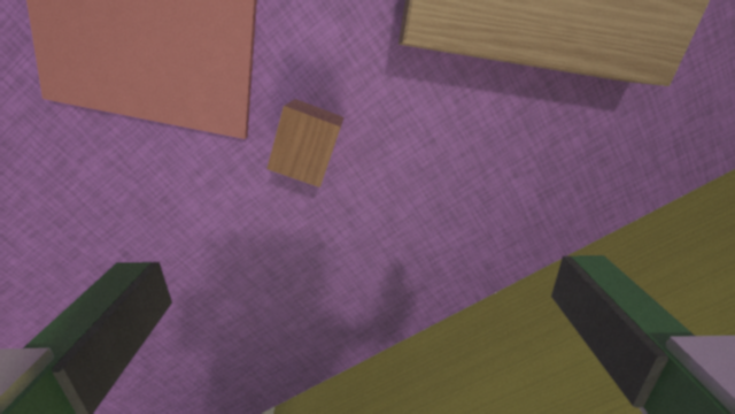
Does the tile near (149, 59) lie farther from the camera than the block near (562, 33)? Yes.
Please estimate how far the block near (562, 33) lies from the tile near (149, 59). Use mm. 190 mm.
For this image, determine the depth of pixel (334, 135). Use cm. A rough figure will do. 16 cm.
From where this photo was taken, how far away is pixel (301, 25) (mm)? 168 mm.
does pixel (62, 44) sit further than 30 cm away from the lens No.
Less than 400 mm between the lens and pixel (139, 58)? Yes.
